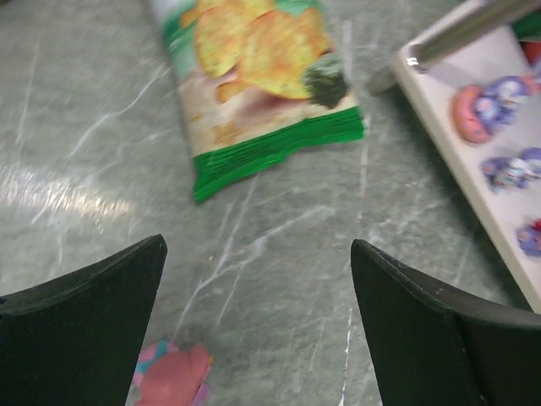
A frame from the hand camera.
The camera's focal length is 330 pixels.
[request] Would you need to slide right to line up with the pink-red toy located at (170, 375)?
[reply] no
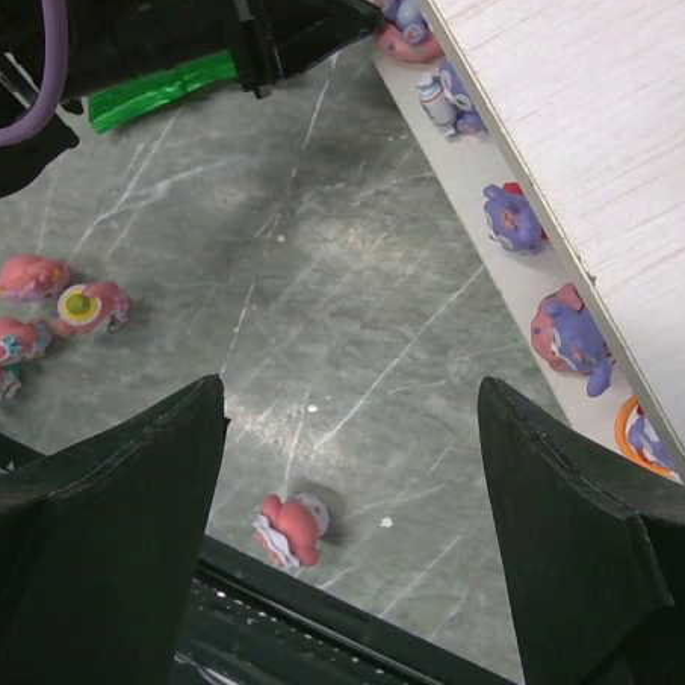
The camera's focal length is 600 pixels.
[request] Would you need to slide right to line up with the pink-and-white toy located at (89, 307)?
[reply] no
